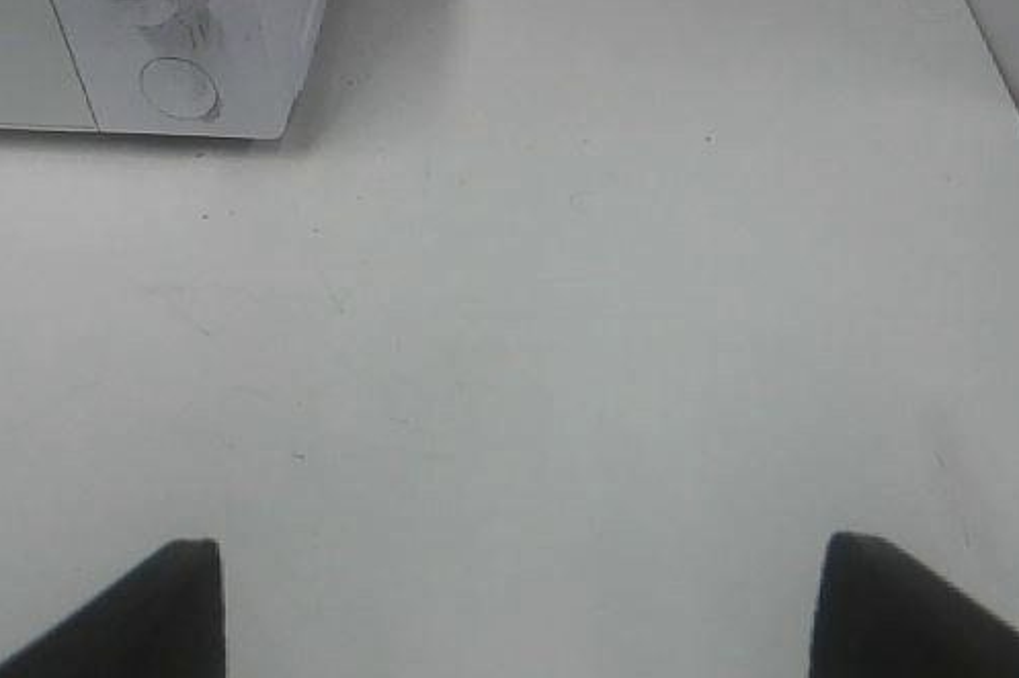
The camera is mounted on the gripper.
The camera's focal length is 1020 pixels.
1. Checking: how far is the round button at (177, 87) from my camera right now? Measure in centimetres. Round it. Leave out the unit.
50
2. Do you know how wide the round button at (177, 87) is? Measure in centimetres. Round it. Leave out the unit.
3
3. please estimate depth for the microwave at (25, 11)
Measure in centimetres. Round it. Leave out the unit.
47
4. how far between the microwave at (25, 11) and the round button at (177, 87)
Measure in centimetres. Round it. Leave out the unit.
7
